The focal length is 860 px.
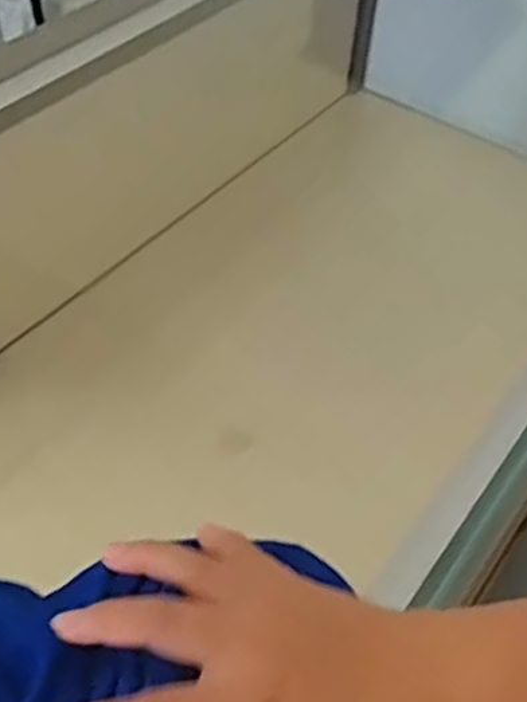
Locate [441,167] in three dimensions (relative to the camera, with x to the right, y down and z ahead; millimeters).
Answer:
(228, -234, 1106)

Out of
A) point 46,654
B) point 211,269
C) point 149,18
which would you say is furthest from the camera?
point 211,269

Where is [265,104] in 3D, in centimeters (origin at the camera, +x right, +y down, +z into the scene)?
(0.3, -28.4, 100.8)

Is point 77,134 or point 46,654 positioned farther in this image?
point 77,134

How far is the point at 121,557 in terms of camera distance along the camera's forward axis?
0.365 m

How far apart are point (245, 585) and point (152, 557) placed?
41mm

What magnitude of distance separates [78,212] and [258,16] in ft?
0.960

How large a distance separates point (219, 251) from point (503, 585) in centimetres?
80.5

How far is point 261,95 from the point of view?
1002 mm

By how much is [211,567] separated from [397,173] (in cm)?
81.7

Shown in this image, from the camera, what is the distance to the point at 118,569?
365mm

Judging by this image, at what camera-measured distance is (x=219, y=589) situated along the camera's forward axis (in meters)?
0.347

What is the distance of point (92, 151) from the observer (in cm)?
96.8

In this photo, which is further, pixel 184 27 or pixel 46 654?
pixel 184 27

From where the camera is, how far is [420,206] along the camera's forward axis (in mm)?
1101

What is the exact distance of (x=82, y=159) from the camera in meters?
0.965

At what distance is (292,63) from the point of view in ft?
3.257

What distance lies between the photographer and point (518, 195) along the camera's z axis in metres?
1.119

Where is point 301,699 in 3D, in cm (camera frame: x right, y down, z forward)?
(1.4, 13.0, 31.3)

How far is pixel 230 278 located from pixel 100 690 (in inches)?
29.04

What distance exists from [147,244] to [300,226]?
189 millimetres

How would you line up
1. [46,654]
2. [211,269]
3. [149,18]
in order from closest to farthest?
[46,654]
[149,18]
[211,269]
